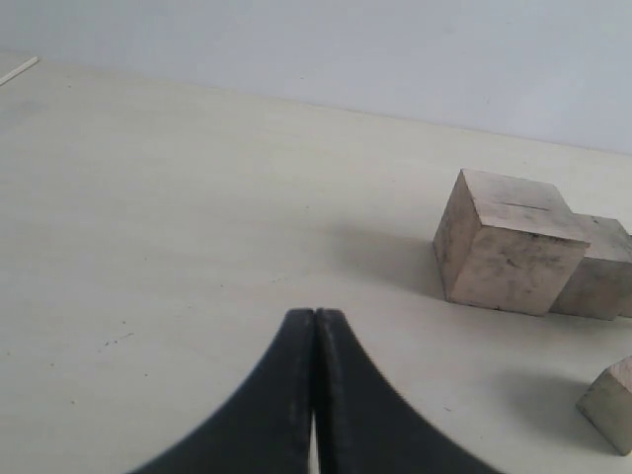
**Which is farther out, the spot at pixel (268, 262) or the spot at pixel (197, 343)? Return JSON.**
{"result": "spot at pixel (268, 262)"}

**Which is farther out, the spot at pixel (337, 150) or the spot at pixel (493, 118)? Return JSON.**
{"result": "spot at pixel (493, 118)"}

**Which is farther out, the spot at pixel (77, 164) or the spot at pixel (562, 369)? Return JSON.**
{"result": "spot at pixel (77, 164)"}

**what is distance of the spot at pixel (283, 68) to the camera
Give it in centimetres. Return JSON.**
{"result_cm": 65.1}

